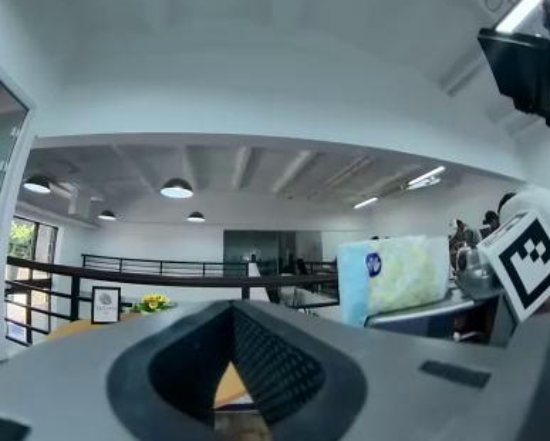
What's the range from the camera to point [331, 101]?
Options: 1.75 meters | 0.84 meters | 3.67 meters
1.75 meters

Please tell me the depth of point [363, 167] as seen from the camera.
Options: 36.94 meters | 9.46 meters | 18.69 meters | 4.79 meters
4.79 meters

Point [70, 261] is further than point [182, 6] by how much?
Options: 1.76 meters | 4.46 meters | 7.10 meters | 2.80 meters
2.80 meters

